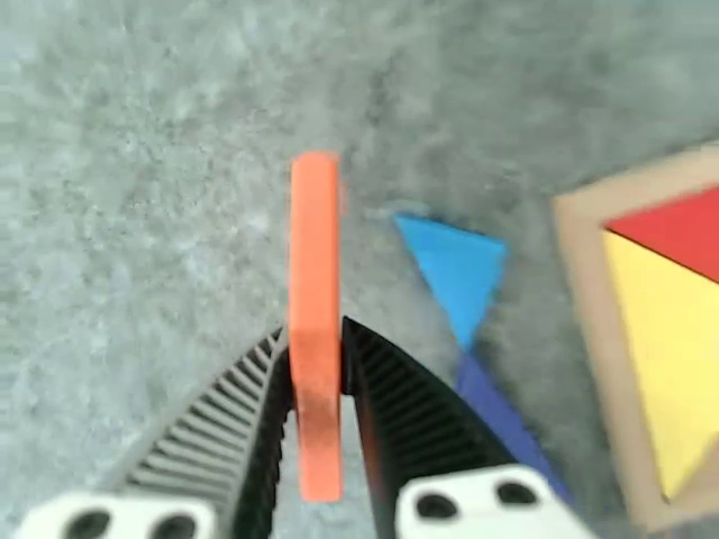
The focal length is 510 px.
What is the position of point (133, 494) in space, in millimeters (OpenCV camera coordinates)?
(-33, 33, 75)

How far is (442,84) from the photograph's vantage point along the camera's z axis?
0.14 metres

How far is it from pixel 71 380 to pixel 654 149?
0.627ft

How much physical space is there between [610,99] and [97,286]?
160 millimetres

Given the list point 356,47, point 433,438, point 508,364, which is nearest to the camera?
point 433,438

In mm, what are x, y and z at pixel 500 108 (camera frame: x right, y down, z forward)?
(40, -46, 143)

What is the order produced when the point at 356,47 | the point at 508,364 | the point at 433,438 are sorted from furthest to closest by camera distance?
1. the point at 508,364
2. the point at 356,47
3. the point at 433,438

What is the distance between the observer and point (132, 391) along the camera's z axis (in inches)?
6.49

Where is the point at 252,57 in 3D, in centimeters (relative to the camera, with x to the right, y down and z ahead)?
(-2.9, -5.9, 14.0)

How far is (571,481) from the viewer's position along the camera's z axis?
6.95 inches

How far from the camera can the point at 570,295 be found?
0.518ft

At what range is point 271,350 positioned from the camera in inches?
4.41

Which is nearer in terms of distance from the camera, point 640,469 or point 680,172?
point 680,172

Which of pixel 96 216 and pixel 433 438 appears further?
pixel 96 216

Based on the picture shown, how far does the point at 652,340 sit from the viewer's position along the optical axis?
0.503 ft

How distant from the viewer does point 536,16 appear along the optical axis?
0.14 meters

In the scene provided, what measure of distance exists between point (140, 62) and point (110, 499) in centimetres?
11.5

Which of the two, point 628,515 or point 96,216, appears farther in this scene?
point 628,515

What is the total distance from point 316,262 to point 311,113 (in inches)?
2.35

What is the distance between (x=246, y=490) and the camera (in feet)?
0.26

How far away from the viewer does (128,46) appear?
0.14m

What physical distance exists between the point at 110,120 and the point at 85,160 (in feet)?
0.04

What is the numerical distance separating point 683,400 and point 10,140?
21.6cm
